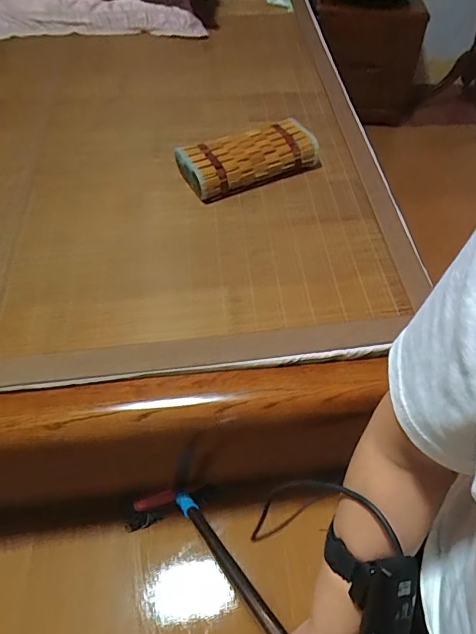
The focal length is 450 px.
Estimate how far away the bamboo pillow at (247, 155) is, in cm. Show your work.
Opposite edges: (181, 176), (317, 140)
True size ≈ 35.3 cm
Size in the image = √((317 − 181)² + (176 − 140)²) = 141 px
Distance from the camera = focal length × true size ÷ size in the image = 450 × 35.3 ÷ 141 = 112.7 cm
